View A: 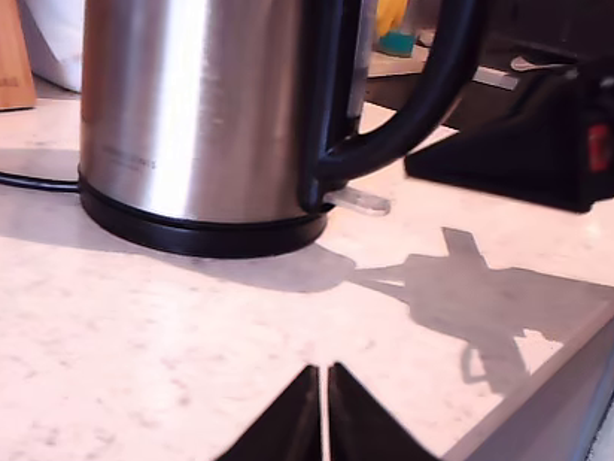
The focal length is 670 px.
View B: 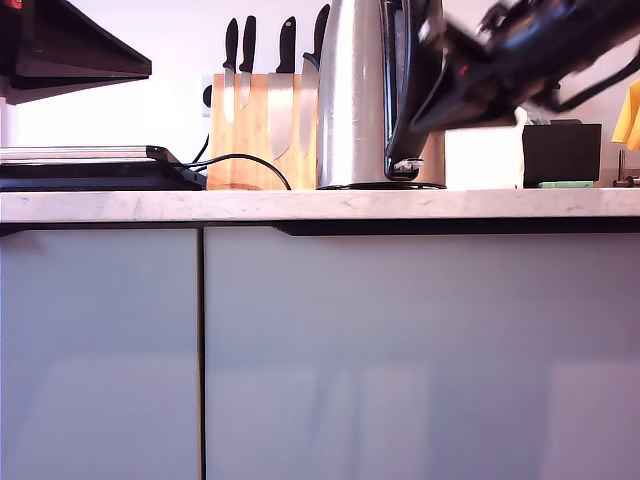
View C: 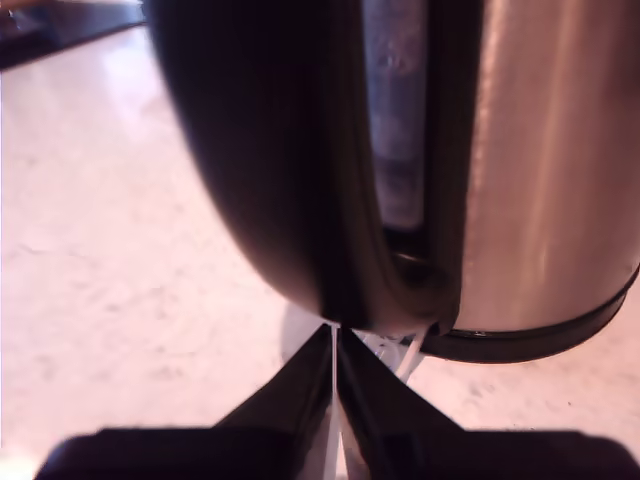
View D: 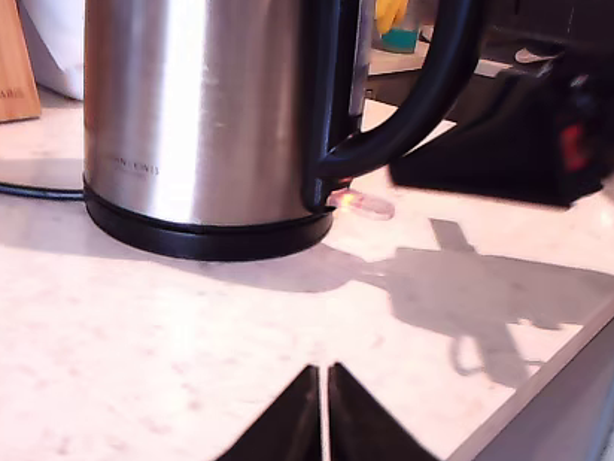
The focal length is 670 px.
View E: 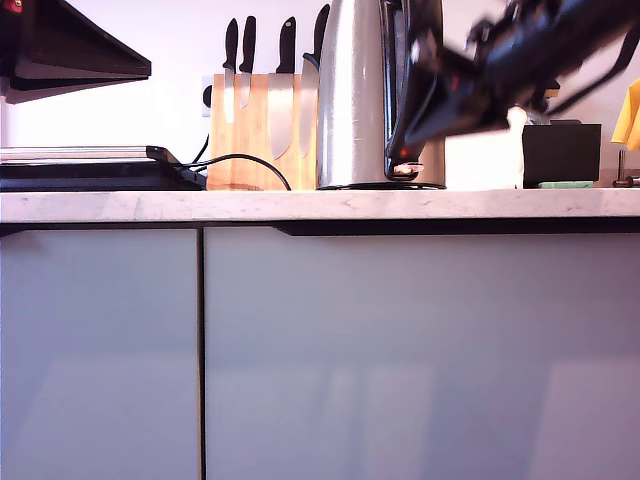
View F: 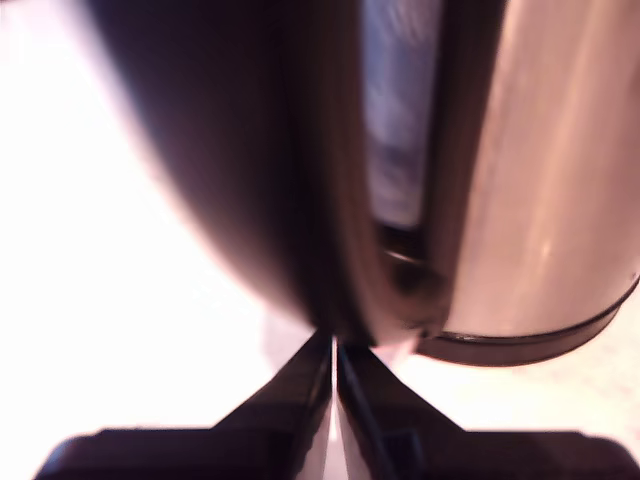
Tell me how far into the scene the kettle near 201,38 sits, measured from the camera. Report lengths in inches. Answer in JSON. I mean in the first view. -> {"estimate_in": 12.4}
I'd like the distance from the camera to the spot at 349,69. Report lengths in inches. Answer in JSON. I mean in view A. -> {"estimate_in": 13.3}
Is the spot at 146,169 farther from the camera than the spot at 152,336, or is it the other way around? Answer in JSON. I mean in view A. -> {"estimate": "spot at 146,169"}
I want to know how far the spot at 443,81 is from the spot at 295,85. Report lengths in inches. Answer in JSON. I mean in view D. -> {"estimate_in": 2.8}
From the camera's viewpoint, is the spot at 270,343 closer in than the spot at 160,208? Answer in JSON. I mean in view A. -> {"estimate": true}
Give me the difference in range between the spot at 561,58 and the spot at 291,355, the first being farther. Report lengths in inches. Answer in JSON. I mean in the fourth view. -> {"estimate_in": 2.9}
